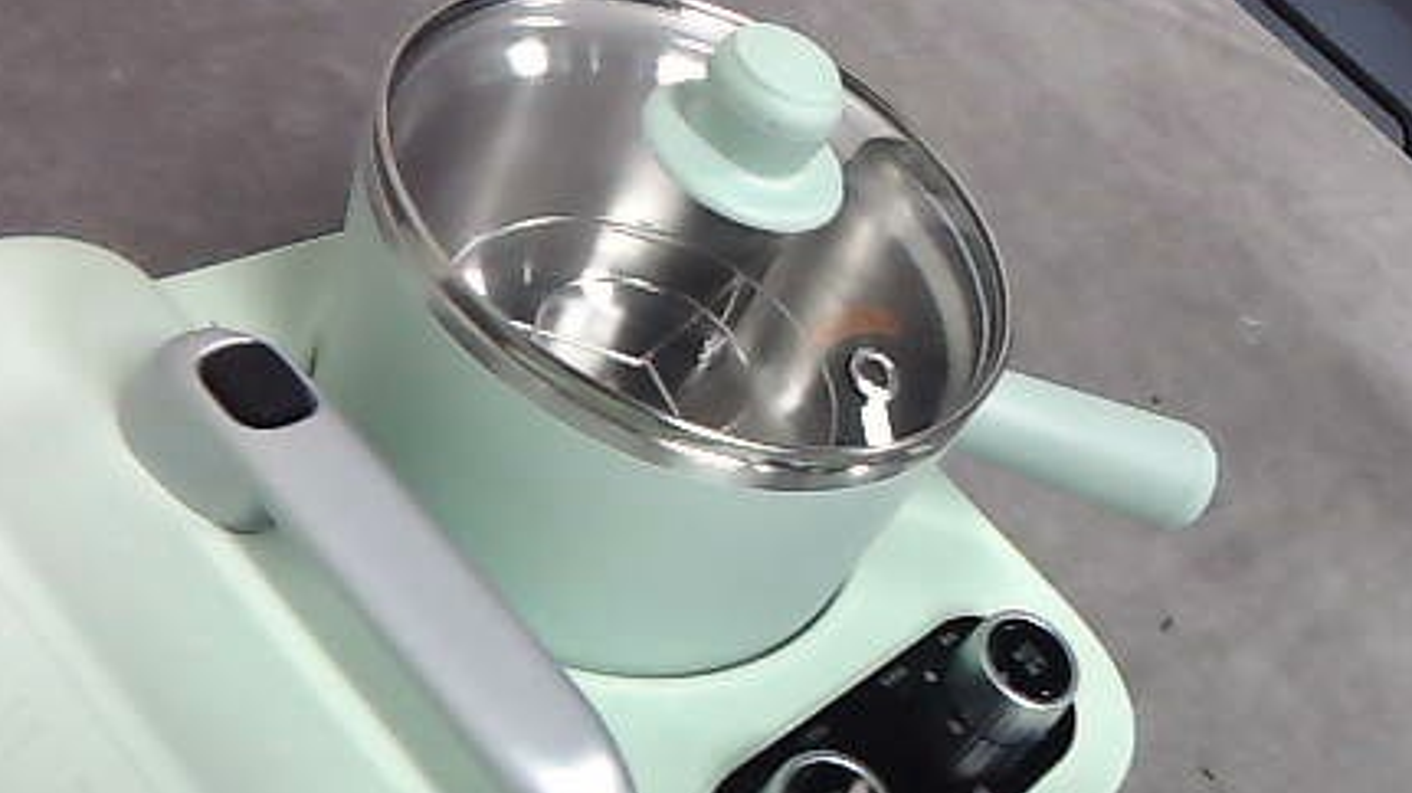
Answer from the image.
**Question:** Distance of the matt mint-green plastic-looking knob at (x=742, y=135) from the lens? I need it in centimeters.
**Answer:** roughly 32.5 centimeters

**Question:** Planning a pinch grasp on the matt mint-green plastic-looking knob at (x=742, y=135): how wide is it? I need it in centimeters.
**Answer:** roughly 4.2 centimeters

